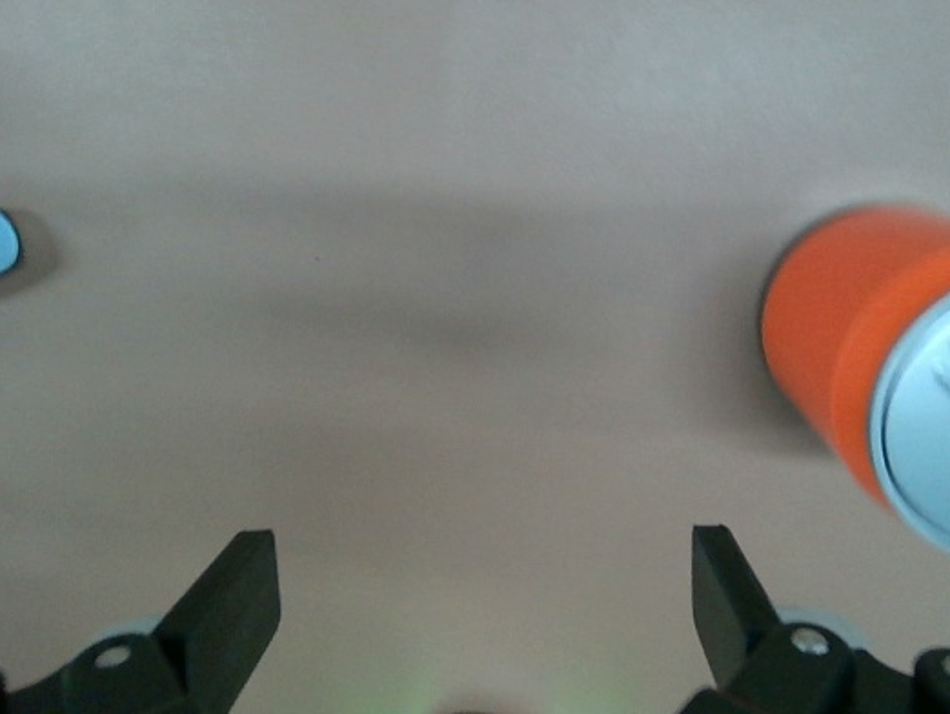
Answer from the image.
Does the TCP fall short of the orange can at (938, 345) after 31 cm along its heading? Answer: No.
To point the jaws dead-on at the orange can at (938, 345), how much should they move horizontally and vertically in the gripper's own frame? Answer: Right by 22.1 cm; up by 0.3 cm.
